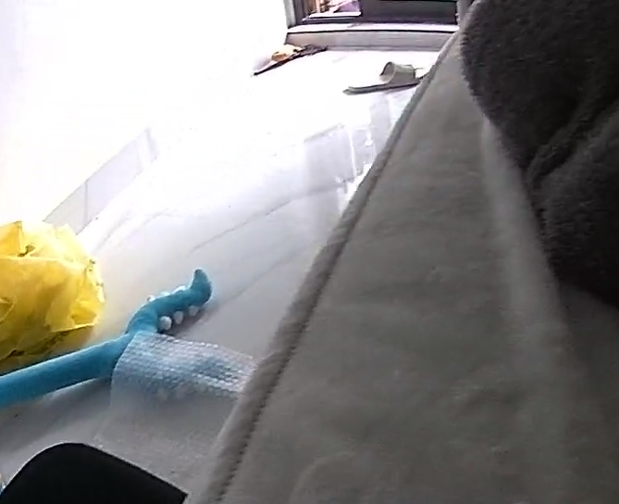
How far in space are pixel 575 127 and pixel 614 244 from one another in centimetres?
7.8

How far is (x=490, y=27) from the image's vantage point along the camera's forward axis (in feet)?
1.008

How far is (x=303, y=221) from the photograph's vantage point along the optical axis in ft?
3.797

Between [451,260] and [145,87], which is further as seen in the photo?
[145,87]

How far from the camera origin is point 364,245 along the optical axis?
0.321 meters

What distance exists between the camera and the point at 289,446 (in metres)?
0.211

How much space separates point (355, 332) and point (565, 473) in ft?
0.380

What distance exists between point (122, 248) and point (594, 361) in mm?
1108

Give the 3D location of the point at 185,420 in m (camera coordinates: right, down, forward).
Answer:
(-0.181, 0.238, 0.784)

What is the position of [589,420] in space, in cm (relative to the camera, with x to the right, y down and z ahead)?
(10.7, 6.0, 19.1)

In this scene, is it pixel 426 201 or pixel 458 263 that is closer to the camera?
pixel 458 263

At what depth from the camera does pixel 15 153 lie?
3.571 ft

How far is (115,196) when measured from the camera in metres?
1.404

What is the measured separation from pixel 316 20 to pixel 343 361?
223.2 centimetres

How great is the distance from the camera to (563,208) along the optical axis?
0.246m

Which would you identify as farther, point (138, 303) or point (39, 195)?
point (39, 195)

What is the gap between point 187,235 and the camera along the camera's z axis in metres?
1.188
